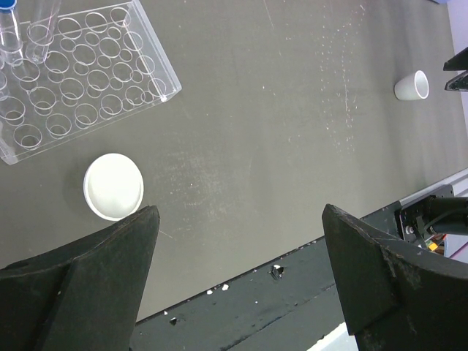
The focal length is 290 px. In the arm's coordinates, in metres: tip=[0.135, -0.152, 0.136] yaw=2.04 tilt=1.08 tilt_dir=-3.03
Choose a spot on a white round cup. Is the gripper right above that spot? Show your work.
White round cup: at (112, 184)
Spot straight below the gripper: (163, 210)
Gap right in the image ≈ -0.046 m
Gap up in the image ≈ 0.020 m
Image right, in the arm's axes = (cos(yaw), sin(yaw)) = (cos(2.04), sin(2.04)) = (-0.452, 0.892)
Image up, in the arm's axes = (-sin(yaw), cos(yaw)) = (-0.892, -0.452)
Move = gap right × image right + gap up × image up = -0.046 × (-0.452, 0.892) + 0.020 × (-0.892, -0.452) = (0.003, -0.050) m
Target = tip + move = (0.135, -0.152) + (0.003, -0.050) = (0.138, -0.202) m
Length of the move = √(0.003² + (-0.050)²) = 0.050 m
Lined up (within 0.02 m)? 0.050 ≥ 0.02, so no
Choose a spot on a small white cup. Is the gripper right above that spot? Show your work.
Small white cup: at (413, 87)
Spot straight below the gripper: (163, 210)
Gap right in the image ≈ 0.381 m
Gap up in the image ≈ 0.190 m
Image right, in the arm's axes = (cos(yaw), sin(yaw)) = (cos(2.04), sin(2.04)) = (-0.452, 0.892)
Image up, in the arm's axes = (-sin(yaw), cos(yaw)) = (-0.892, -0.452)
Move = gap right × image right + gap up × image up = 0.381 × (-0.452, 0.892) + 0.190 × (-0.892, -0.452) = (-0.342, 0.254) m
Target = tip + move = (0.135, -0.152) + (-0.342, 0.254) = (-0.207, 0.102) m
Length of the move = √((-0.342)² + 0.254²) = 0.426 m
Lined up (within 0.02 m)? 0.426 ≥ 0.02, so no
